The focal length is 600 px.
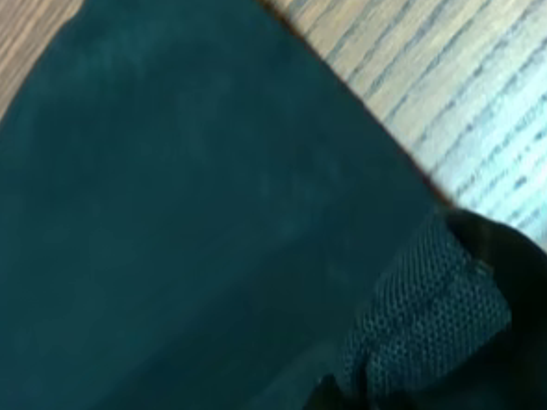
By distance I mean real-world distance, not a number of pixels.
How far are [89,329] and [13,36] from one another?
139 millimetres

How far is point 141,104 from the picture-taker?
0.761 ft

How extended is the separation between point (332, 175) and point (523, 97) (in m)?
0.06

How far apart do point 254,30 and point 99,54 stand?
73 mm

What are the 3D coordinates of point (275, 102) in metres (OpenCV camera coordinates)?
(0.001, -0.033, 0.198)

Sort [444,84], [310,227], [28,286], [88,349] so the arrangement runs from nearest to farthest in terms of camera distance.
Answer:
1. [444,84]
2. [310,227]
3. [88,349]
4. [28,286]

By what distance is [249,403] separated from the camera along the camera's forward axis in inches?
7.92

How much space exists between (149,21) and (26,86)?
70 mm

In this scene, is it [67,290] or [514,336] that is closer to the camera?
[514,336]

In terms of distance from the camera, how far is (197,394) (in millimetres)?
214

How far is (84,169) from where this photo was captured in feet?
0.82

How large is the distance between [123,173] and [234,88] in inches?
2.36

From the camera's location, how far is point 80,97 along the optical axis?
25.0 cm

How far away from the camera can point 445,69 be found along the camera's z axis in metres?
0.17

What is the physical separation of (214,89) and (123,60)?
0.05 meters

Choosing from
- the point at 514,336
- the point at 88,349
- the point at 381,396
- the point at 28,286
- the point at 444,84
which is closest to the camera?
the point at 381,396

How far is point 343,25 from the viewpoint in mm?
187

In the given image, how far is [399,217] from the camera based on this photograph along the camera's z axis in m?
0.17

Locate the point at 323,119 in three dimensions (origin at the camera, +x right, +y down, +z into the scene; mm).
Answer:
(16, -27, 188)

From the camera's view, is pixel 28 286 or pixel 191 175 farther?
pixel 28 286

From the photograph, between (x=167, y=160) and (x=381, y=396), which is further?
(x=167, y=160)

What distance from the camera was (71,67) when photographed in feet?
0.83

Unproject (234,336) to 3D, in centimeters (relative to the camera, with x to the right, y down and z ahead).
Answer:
(-1.2, 4.4, 20.5)
